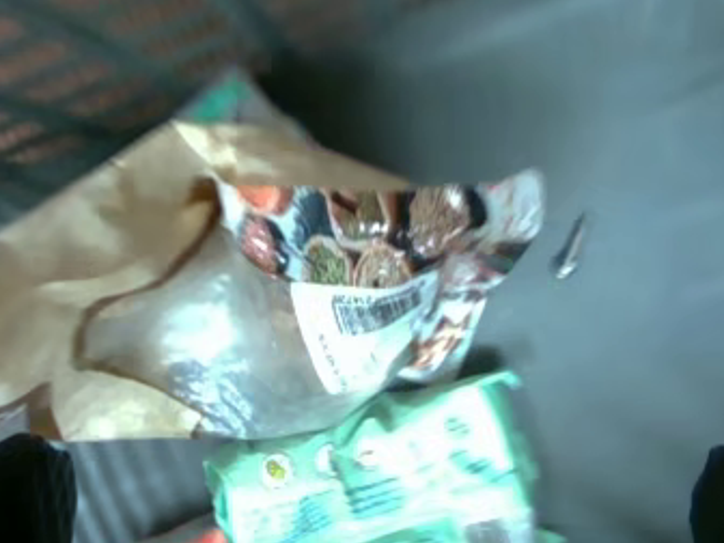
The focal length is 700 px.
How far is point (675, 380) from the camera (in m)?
0.264
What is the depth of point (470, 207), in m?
0.157
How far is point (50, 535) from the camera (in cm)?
9.6
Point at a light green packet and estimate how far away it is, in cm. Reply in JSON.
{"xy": [378, 505], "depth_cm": 24.7}
